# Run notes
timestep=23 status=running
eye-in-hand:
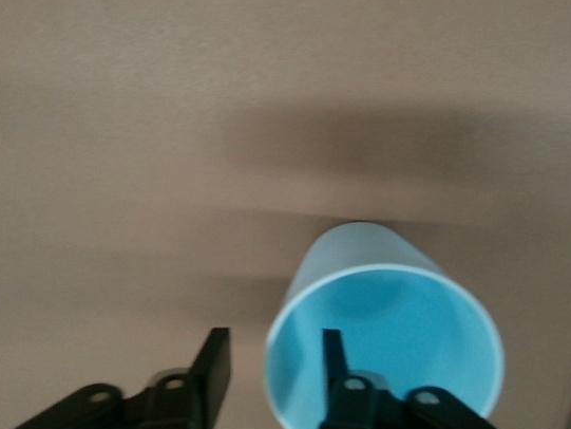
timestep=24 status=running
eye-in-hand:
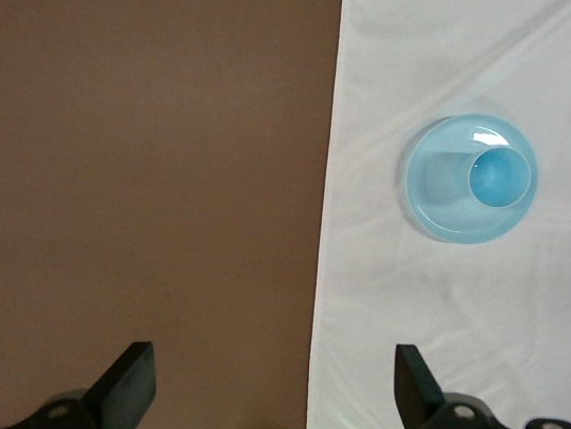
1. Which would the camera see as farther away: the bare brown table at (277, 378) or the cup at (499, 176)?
the bare brown table
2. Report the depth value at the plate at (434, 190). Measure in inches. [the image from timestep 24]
about 23.0 inches
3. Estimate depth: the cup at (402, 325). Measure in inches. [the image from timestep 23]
about 7.9 inches
